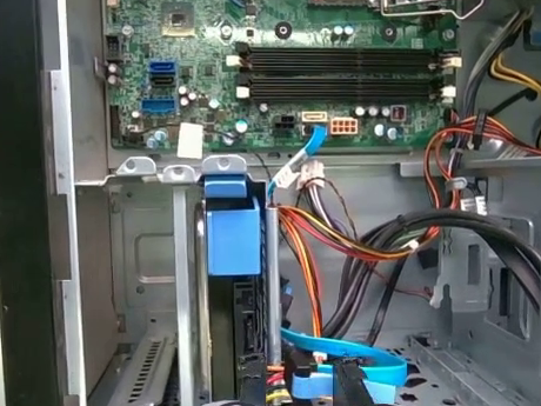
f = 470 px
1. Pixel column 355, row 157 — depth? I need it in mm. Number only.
347
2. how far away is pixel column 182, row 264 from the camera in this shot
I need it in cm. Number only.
18.9
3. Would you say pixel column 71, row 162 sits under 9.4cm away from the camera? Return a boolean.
false
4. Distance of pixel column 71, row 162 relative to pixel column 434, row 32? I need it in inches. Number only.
10.8
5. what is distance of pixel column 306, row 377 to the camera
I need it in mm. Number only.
170
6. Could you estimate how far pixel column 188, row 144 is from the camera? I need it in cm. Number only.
27.0
